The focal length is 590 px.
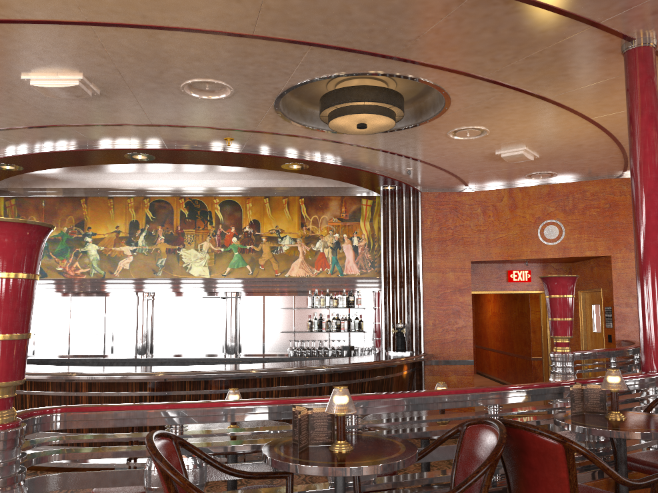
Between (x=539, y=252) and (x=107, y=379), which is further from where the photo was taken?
(x=539, y=252)

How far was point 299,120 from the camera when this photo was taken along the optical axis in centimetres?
608

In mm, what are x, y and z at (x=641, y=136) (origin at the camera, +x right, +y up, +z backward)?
(2198, 772, -4162)

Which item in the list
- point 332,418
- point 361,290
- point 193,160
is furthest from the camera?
point 361,290

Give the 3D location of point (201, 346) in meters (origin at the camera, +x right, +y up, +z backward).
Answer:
(-2.07, -1.62, -9.56)

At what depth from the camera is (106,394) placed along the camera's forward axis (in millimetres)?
6389

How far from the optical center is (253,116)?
588cm

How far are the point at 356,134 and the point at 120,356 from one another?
5.89 m

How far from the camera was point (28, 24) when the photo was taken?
4.00m

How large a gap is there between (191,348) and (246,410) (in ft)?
23.5

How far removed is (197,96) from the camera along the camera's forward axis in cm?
531

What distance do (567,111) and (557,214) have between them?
3259mm

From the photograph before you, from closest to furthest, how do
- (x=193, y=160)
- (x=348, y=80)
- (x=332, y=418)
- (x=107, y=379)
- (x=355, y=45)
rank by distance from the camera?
(x=332, y=418) < (x=355, y=45) < (x=348, y=80) < (x=107, y=379) < (x=193, y=160)

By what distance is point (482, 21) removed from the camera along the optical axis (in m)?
3.97

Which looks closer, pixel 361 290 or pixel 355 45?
pixel 355 45

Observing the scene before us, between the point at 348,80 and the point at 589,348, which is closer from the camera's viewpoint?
the point at 348,80

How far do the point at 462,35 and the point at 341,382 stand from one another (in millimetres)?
4495

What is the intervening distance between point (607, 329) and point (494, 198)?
251 centimetres

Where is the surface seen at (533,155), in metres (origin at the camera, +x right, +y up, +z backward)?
(2.51, 1.12, -7.28)

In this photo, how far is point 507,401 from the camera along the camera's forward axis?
124 inches

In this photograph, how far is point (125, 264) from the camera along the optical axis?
9.49 meters

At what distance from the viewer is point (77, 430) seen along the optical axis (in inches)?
253

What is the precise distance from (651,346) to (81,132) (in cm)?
574
